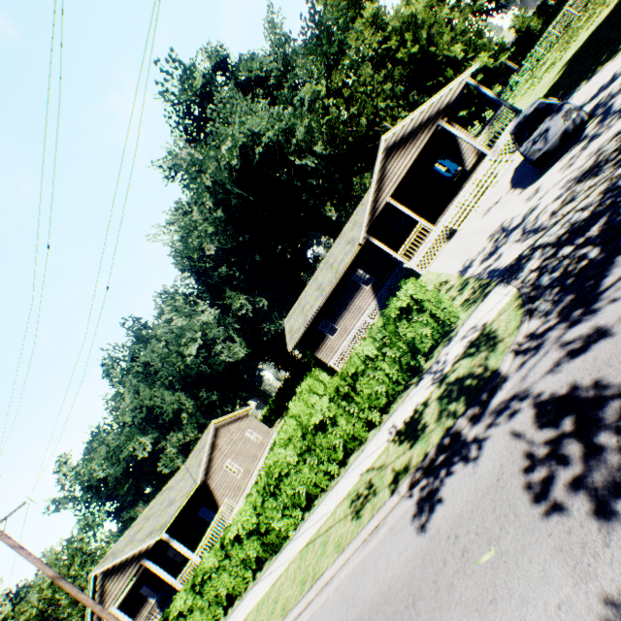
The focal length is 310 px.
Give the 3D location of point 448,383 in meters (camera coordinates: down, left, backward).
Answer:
(1.87, -3.54, -7.94)

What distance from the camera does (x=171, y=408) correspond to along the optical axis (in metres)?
60.4

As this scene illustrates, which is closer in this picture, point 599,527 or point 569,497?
point 599,527

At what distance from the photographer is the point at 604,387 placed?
4.23 m

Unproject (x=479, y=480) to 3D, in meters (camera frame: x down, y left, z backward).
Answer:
(2.87, -2.85, -5.23)

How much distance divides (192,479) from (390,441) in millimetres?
20830

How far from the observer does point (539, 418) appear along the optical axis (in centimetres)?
489

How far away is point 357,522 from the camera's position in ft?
25.6

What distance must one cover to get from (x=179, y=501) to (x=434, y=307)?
21.5 metres

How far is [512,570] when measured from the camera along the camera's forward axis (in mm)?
3869

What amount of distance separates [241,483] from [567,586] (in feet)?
85.3

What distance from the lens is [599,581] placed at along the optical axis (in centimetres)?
307

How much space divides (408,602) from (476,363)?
4.78 meters

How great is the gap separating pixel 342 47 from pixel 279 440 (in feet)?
138

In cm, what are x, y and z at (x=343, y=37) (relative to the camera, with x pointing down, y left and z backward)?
(-2941, -360, -3344)

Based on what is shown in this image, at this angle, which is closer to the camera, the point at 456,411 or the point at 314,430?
the point at 456,411

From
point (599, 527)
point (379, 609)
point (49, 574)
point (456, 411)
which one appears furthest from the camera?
point (49, 574)

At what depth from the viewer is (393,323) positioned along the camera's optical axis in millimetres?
11203

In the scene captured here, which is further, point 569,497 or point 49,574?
point 49,574

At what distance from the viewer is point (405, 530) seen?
6.18 m

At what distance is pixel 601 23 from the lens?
57.8 ft

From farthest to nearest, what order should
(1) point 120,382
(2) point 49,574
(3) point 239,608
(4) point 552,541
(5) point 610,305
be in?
(1) point 120,382 > (3) point 239,608 > (2) point 49,574 > (5) point 610,305 > (4) point 552,541

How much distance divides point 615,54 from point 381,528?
1887 cm
